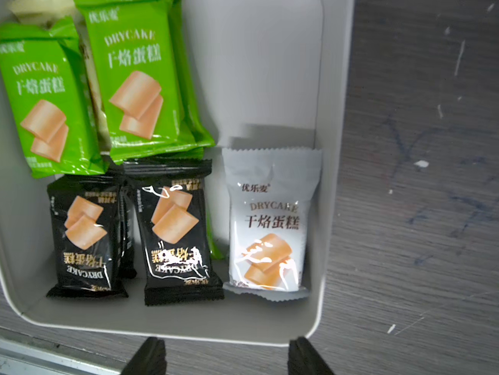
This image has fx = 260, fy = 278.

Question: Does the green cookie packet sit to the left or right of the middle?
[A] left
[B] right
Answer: A

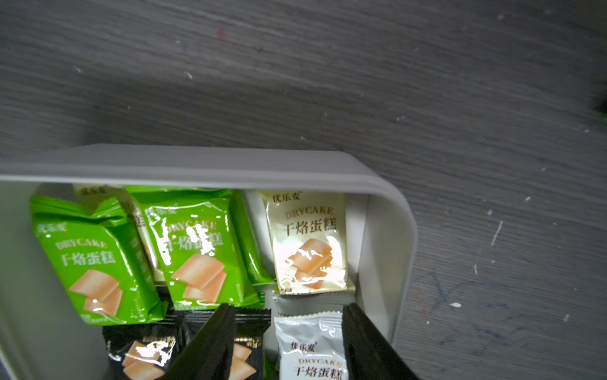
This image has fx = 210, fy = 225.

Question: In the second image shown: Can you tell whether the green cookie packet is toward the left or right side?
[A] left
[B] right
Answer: A

